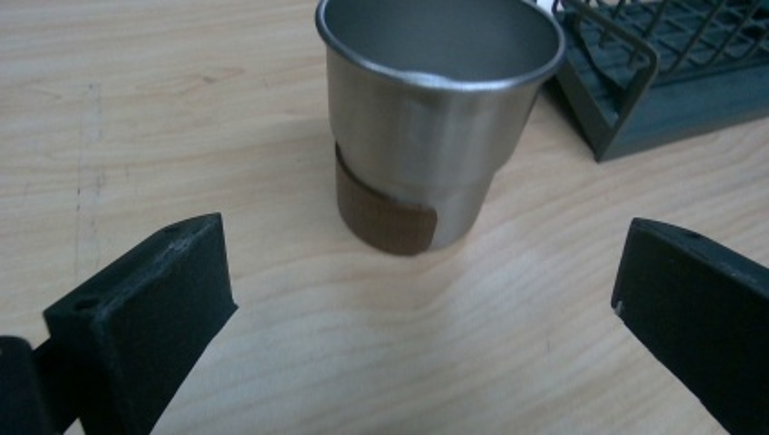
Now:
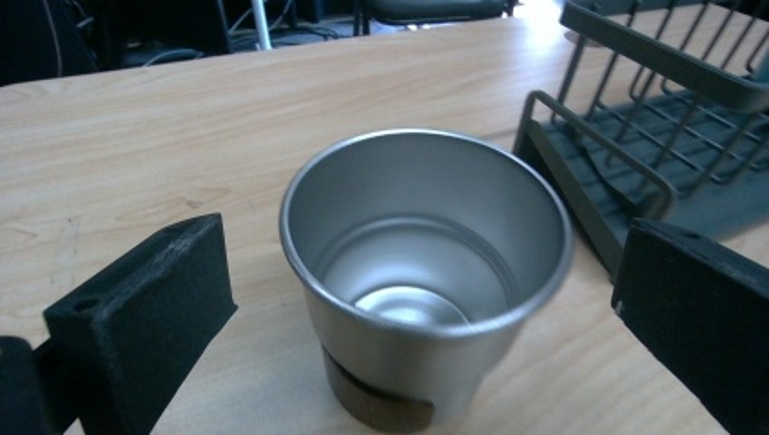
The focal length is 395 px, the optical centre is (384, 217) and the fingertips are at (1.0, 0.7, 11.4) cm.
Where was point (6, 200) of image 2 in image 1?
[25, 67]
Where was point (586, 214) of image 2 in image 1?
[579, 100]
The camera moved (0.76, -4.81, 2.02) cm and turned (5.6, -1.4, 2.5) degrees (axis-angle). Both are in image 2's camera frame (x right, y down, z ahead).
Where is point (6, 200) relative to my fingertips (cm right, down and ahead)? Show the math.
In image 1: (25, 67)
Lens distortion: small
Without the rotation = (25, 67) rotated by (-5.6, 1.4, -2.5) degrees = (47, 127)
Disparity in y = 127 - 200 = -73 px
Pixels from centre = 127 - 217 = -90 px
Depth = (focal length * move down - pixels from centre * move ahead) / disparity = (395 * (-4.81) - (-90) * 2.02) / (-73) = (-1899.95 - (-181.8)) / (-73) = -1718.15 / (-73) = 23.5 cm
Right of the camera: about -22.7 cm
Down from the camera: about -1.1 cm
Offset = (right, down, depth) - fingertips = (-22.7, -1.1, 23.5) - (1.0, 0.7, 11.4) = (-23.7, -1.8, 12.1) cm
Would closing now pinch that exact spot? no
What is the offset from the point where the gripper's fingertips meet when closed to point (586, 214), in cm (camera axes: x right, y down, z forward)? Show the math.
In image 1: (579, 100)
Lens distortion: small
Without the rotation = (579, 100) rotated by (-5.6, 1.4, -2.5) degrees = (582, 131)
Disparity in y = 131 - 214 = -83 px
Pixels from centre = 131 - 217 = -86 px
Depth = (focal length * move down - pixels from centre * move ahead) / disparity = (395 * (-4.81) - (-86) * 2.02) / (-83) = (-1899.95 - (-173.72)) / (-83) = -1726.23 / (-83) = 20.8 cm
Right of the camera = (x - centre x) * depth / focal length = (586 - 384) * 20.8 / 395 = 10.6 cm
Down from the camera = (y - centre y) * depth / focal length = (214 - 217) * 20.8 / 395 = -0.2 cm
Offset = (right, down, depth) - fingertips = (10.6, -0.2, 20.8) - (1.0, 0.7, 11.4) = (9.6, -0.9, 9.4) cm
Would closing now pinch that exact spot? no
